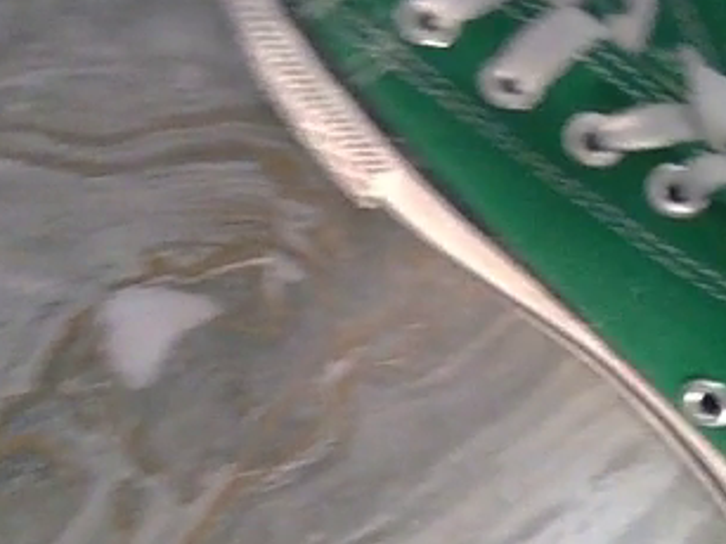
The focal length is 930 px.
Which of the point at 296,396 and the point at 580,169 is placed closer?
the point at 580,169

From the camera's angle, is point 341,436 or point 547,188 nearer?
point 547,188

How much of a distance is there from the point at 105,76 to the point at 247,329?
0.062m

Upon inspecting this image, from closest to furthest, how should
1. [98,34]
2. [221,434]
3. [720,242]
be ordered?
[720,242]
[221,434]
[98,34]

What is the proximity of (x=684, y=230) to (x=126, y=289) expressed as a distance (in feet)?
0.351

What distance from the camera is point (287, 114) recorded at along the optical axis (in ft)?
0.651

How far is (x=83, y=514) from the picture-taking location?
0.176m

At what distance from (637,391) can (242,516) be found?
7.9cm

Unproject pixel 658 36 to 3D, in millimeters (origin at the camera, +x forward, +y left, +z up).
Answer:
(165, -54, 43)

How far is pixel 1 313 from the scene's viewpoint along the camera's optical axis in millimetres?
186

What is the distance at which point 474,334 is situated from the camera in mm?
187

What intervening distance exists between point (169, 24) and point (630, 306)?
0.378 ft

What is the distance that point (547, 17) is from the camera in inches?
6.22

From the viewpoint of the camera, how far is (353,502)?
17.8cm

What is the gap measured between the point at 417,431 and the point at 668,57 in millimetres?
84

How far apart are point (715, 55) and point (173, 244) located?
112 millimetres

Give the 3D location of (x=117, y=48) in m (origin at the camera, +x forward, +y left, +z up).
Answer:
(0.201, 0.051, 0.047)

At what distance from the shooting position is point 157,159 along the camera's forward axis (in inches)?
7.67

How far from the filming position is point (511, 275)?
16.9cm

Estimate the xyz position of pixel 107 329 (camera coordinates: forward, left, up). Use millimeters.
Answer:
(185, 49, -11)

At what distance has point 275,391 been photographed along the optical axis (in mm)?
183

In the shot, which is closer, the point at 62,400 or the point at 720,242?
the point at 720,242

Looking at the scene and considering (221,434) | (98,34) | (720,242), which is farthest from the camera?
(98,34)
